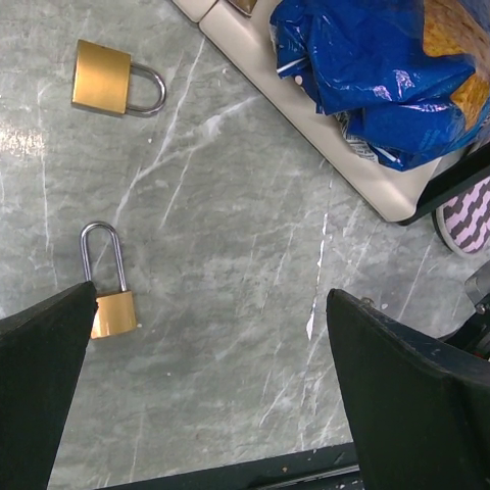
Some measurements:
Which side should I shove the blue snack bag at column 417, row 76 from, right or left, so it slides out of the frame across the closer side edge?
left
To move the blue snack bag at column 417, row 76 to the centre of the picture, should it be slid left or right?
left
